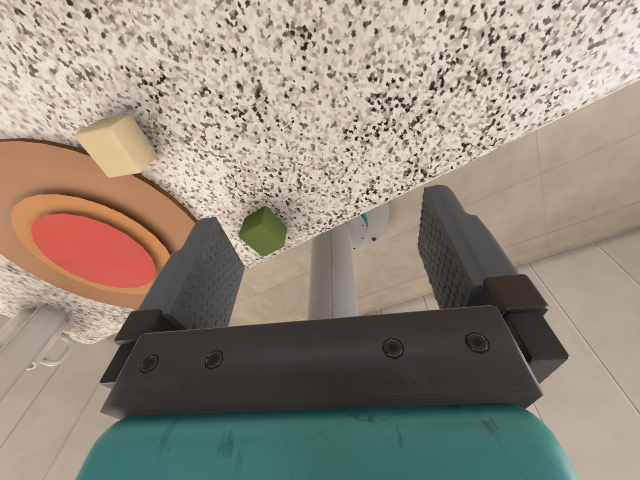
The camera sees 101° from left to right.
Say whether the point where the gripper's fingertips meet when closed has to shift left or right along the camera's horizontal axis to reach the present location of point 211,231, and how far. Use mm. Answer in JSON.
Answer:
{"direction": "left", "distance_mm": 50}

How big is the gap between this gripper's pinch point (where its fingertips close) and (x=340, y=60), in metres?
0.190

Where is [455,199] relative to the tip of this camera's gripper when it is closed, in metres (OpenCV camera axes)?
(0.052, -0.012, -0.029)

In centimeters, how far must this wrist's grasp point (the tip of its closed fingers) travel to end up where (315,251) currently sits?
88.0

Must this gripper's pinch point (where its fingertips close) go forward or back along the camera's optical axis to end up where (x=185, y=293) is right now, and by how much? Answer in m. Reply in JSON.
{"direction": "back", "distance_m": 0.035}

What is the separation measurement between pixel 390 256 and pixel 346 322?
1.453 meters

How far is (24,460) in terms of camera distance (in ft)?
5.251

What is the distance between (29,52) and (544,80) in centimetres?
47.0

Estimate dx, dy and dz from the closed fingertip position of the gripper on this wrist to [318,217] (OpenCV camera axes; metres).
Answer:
(-0.003, -0.027, 0.229)

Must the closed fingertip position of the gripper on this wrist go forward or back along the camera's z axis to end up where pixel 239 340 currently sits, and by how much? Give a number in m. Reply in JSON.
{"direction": "back", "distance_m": 0.064}

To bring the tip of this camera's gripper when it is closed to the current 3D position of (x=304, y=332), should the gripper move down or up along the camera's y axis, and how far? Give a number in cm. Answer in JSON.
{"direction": "down", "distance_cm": 2.7}

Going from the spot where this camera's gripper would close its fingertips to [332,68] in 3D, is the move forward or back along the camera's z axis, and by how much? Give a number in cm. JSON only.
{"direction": "forward", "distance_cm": 10.9}

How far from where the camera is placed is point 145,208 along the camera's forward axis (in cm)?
34.5

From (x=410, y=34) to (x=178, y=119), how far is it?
0.235 meters

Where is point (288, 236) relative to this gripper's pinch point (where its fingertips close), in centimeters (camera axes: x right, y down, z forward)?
(-4.7, -0.1, 25.5)

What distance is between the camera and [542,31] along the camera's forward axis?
21.9cm

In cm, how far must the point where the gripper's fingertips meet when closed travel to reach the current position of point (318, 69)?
18.8

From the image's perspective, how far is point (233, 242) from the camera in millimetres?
396

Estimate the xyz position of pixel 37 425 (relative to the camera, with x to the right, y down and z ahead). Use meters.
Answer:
(-1.827, 1.199, 1.696)

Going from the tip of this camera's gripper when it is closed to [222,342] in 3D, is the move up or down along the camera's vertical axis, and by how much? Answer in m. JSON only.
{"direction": "down", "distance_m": 0.030}
